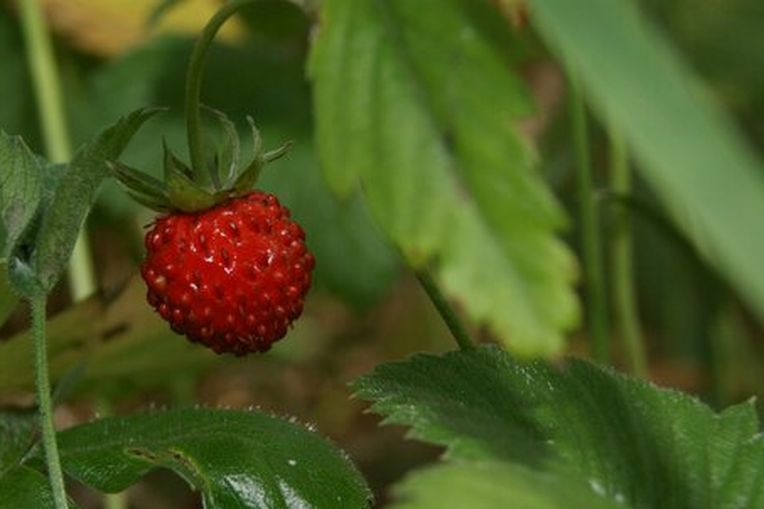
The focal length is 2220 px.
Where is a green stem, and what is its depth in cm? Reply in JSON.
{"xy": [58, 474], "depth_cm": 14.8}
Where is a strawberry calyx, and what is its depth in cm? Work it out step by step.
Position in the image: (204, 181)
Endpoints: (129, 194), (289, 147)
Size in pixels = sqrt((289 - 129)^2 + (194 - 147)^2) = 167 px
Actual size: about 1.2 cm
Depth = focal length * actual size / size in pixels = 2220 * 1.2 / 167 = 16.0 cm
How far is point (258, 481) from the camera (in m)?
0.158
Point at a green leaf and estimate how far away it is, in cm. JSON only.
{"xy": [233, 472], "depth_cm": 15.9}
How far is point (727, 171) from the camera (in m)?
0.120
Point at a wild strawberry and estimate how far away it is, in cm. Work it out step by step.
Position in the image: (221, 250)
Endpoints: (167, 150), (262, 351)
Size in pixels = sqrt((262 - 167)^2 + (351 - 150)^2) = 222 px
Actual size: about 1.6 cm
Depth = focal length * actual size / size in pixels = 2220 * 1.6 / 222 = 16.0 cm
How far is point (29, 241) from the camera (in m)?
0.152
